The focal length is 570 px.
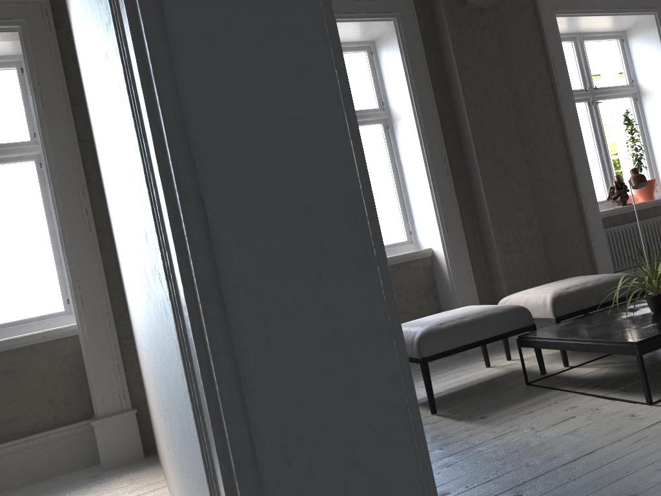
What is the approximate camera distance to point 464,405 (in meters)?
3.22

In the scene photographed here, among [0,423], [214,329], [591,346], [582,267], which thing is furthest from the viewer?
[582,267]

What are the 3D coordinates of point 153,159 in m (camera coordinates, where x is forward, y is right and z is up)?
(0.66, -0.23, 0.10)

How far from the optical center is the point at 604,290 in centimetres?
375

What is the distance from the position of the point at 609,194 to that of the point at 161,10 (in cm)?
588

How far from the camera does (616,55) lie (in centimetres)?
1126

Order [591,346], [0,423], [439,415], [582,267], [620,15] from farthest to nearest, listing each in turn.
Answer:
1. [620,15]
2. [582,267]
3. [0,423]
4. [439,415]
5. [591,346]

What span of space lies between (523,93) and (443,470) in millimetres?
3741

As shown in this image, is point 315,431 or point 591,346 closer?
point 315,431

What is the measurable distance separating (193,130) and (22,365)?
365cm

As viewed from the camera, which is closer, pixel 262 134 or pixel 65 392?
pixel 262 134

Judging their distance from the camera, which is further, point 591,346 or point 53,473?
point 53,473

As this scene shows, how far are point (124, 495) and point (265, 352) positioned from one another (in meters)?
2.82

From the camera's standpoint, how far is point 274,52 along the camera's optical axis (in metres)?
0.60

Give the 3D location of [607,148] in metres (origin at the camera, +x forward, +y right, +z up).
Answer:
(5.93, 2.61, 1.03)

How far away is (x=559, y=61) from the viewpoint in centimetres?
526

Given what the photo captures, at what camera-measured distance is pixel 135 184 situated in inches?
49.0

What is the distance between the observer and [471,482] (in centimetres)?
218

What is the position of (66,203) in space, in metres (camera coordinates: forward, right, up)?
(3.53, -1.78, 0.28)

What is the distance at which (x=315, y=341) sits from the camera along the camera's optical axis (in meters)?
0.59

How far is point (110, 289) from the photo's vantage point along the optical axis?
3.60 m

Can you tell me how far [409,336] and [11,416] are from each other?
249 cm

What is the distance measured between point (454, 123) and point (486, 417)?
2636 millimetres
